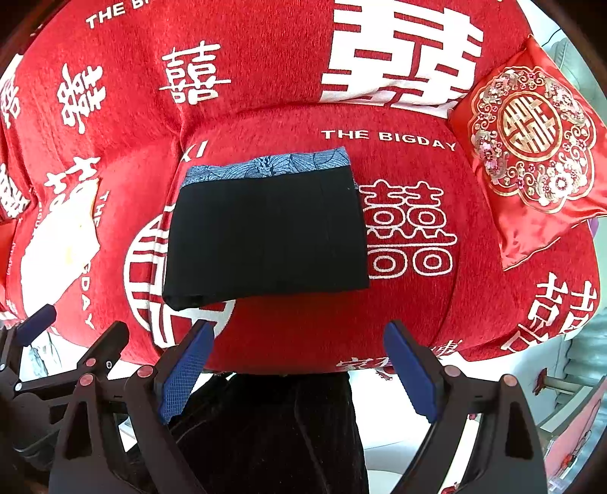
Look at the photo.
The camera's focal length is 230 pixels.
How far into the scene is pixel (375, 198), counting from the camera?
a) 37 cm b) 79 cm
a

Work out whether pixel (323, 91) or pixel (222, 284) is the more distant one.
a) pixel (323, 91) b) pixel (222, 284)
a

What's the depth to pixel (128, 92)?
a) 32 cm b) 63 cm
a

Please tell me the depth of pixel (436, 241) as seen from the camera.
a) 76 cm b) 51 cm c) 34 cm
c

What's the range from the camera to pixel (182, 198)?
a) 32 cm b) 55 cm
a

